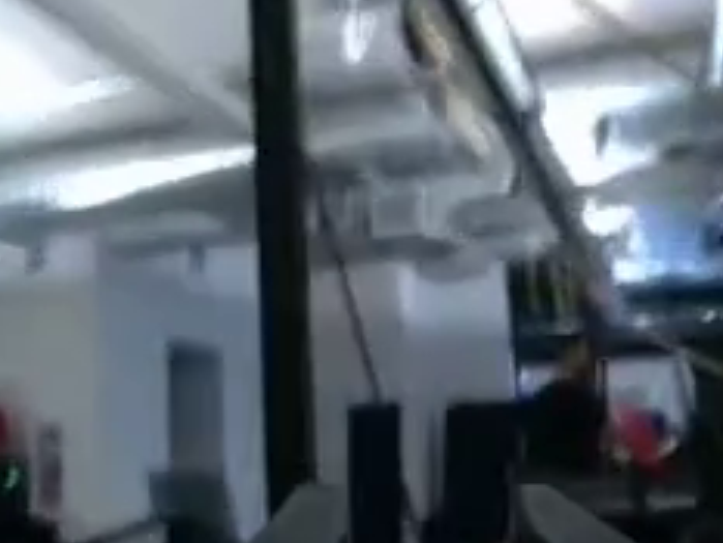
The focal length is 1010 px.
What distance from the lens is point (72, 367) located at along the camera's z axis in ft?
14.895

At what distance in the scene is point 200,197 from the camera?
4.903 metres

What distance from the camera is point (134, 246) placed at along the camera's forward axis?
15.678 ft

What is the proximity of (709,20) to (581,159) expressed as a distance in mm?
755

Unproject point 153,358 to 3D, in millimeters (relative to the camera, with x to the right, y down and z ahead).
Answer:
(-971, 408, 4652)

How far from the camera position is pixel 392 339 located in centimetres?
406.8

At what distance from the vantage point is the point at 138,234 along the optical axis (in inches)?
189.09

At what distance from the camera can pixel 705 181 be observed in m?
4.530

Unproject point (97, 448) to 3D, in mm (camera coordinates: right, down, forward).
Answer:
(-1193, 800, 4469)

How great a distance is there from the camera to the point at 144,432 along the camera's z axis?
454.2cm

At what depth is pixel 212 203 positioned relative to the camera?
490.1cm

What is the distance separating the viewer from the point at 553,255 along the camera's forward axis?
4.283 m

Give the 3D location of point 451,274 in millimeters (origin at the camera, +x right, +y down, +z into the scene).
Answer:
(366, 20, 4192)

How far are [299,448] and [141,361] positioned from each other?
3994 millimetres
